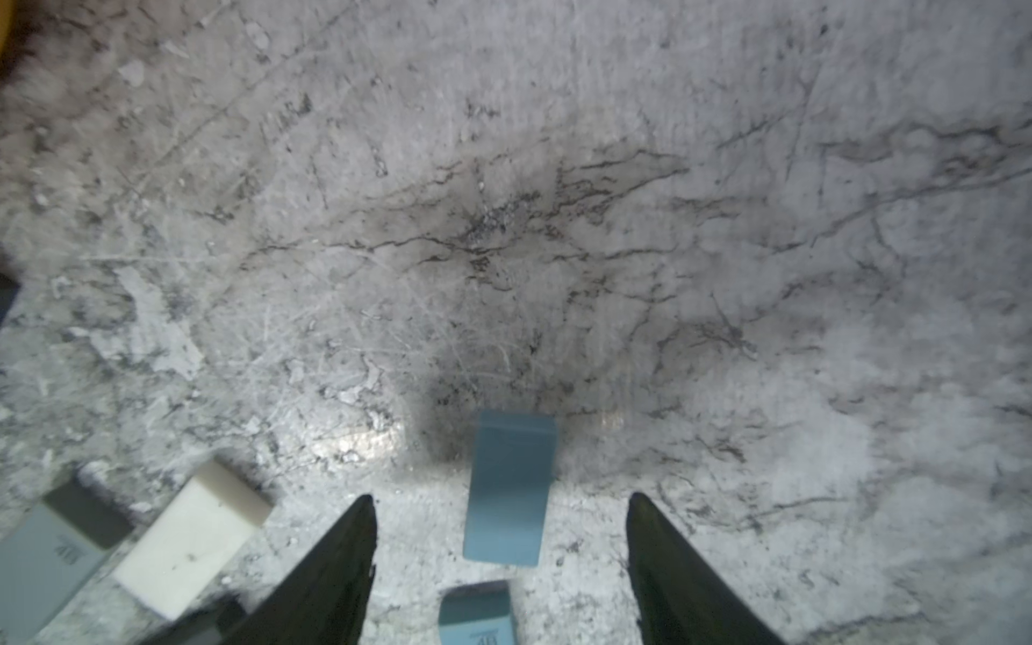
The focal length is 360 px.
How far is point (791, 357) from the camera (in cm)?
11.8
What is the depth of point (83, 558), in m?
0.113
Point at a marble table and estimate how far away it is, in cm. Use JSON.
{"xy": [503, 223], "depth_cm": 10.9}
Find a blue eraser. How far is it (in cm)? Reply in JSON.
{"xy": [509, 486], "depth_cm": 11.1}
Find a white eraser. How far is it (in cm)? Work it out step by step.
Position in the image: (192, 535)
Edge pixels: (160, 514), (223, 567)
Size in the image = sqrt((223 - 160)**2 + (567 - 514)**2) = 82 px
Physical size ~ 2.4 cm
Distance from the camera = focal length * physical size / size in the image = 360 * 2.4 / 82 = 10.5 cm
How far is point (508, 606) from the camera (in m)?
0.123
